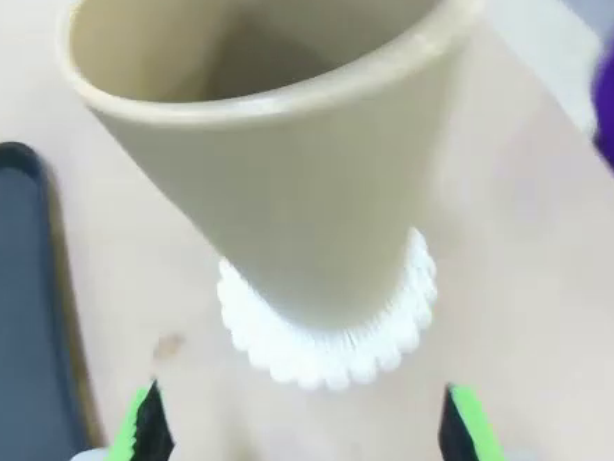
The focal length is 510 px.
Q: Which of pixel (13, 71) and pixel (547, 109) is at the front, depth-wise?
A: Pixel (547, 109).
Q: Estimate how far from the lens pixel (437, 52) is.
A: 7.2 cm.
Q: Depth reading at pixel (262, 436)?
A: 19.5 cm.
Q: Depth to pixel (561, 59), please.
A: 137.7 cm.
